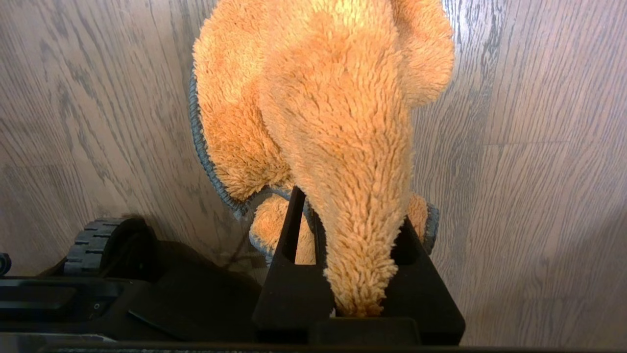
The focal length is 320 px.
What depth does the camera see the floor at [539, 172] at? (Unit: cm) Round it.
approximately 46 cm
Is the separation between the surface at [524, 168] and the camera under 90 cm? Yes or no?
yes
How far from the camera would you say the surface at [596, 34] is? (Unit: cm) Round it.
approximately 38 cm
Length of the straight line joining the surface at [487, 249] and the floor at [539, 172]? (Unit: cm) Round it.
approximately 15 cm
